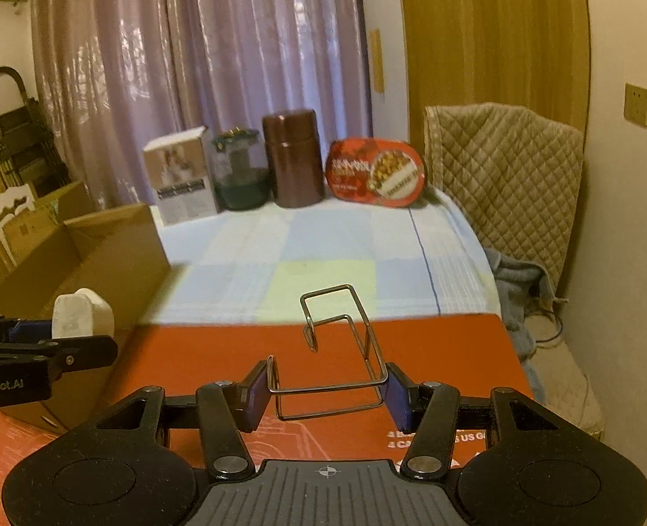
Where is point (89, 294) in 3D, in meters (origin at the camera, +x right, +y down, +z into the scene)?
(-0.151, 0.017, 0.174)

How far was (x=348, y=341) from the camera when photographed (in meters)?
0.360

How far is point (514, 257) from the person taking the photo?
2.391ft

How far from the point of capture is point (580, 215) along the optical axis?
2.289 ft

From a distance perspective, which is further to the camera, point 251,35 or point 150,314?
point 251,35

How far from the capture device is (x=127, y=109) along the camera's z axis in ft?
4.513

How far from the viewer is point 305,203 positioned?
26.44 inches

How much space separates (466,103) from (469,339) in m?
0.553

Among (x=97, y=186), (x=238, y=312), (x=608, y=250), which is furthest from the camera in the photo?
(x=97, y=186)

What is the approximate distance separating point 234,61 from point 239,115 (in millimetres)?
274

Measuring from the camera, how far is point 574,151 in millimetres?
590

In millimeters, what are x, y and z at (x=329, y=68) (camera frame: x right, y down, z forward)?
(25, -885, 1320)

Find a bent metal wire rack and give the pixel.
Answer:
(341, 342)

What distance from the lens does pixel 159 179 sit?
2.052 ft

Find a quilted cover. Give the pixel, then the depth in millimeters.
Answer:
(505,170), 642 millimeters

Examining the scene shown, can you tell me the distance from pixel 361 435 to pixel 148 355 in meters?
0.279

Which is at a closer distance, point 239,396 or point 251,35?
point 239,396

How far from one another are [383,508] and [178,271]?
543mm

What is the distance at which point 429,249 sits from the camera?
49.5 centimetres
